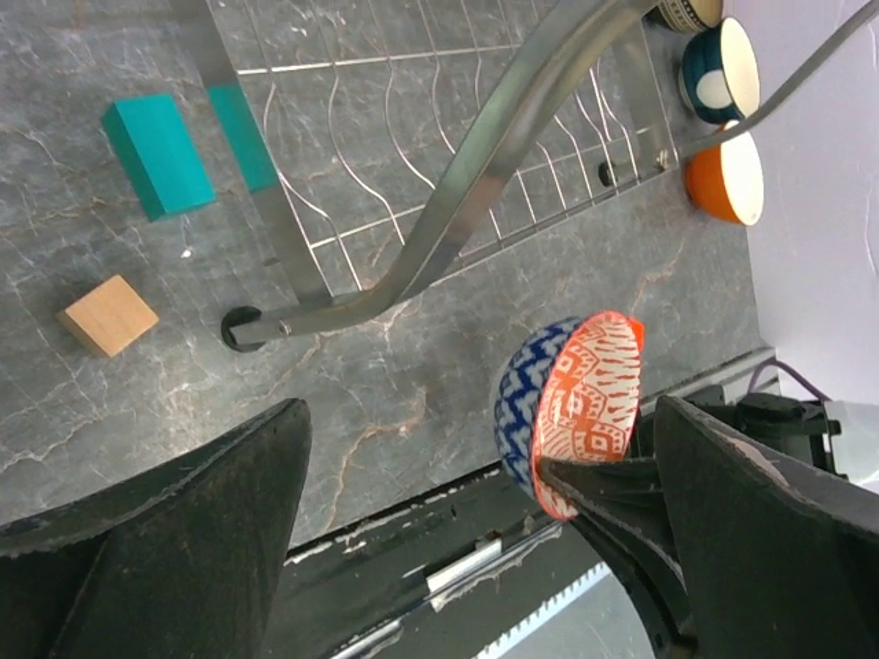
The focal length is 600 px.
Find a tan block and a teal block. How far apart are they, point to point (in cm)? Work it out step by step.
Tan block: at (107, 319), depth ≈ 24.1 cm
Teal block: at (144, 124), depth ≈ 25.7 cm
Gap across the image ≈ 8.6 cm
Depth gap = 25.7 - 24.1 = 1.6 cm
Straight-line distance = √(gap across the image² + depth gap²) = √(8.6² + 1.6²) = 8.7 cm
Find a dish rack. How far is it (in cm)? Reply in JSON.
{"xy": [519, 151], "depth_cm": 15.9}
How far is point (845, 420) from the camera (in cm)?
48.8
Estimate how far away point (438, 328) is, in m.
0.400
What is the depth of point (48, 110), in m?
0.252
